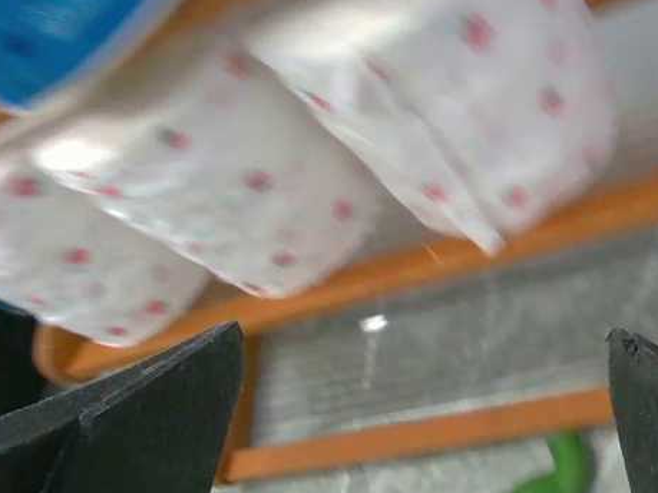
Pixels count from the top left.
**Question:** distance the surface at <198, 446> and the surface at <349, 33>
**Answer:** 12.0 centimeters

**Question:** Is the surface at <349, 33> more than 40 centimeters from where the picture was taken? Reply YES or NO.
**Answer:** NO

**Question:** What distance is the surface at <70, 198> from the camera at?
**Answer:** 30.2 centimeters

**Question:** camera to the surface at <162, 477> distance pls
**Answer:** 11.6 centimeters

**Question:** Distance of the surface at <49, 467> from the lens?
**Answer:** 8.6 centimeters

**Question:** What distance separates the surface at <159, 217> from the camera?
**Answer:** 26.7 centimeters

